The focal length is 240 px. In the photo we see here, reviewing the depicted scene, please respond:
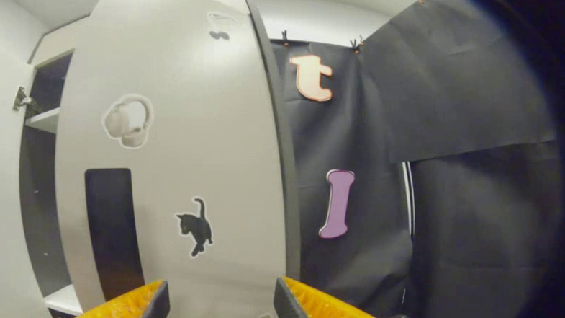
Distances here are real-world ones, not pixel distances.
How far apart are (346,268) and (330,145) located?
0.603 metres

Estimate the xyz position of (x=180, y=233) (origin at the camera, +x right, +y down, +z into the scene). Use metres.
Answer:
(-0.127, 0.108, 0.256)

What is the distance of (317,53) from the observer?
1.056m

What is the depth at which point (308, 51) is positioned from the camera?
3.446ft

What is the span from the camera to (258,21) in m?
0.363

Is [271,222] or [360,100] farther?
[360,100]

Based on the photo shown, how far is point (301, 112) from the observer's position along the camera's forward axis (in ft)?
3.105

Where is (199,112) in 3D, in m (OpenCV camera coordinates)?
(-0.107, -0.073, 0.291)

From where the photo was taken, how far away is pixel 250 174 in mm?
295

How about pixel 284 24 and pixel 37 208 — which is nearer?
pixel 37 208

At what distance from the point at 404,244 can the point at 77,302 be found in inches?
48.14

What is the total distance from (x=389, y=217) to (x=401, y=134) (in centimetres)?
40.9

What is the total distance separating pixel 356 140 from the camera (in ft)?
3.243

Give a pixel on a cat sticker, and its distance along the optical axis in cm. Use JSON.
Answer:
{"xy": [194, 224], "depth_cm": 26.4}

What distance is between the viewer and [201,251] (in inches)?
10.25

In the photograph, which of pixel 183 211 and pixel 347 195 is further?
pixel 347 195

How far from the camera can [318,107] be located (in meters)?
0.976

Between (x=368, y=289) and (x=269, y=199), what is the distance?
0.952 metres
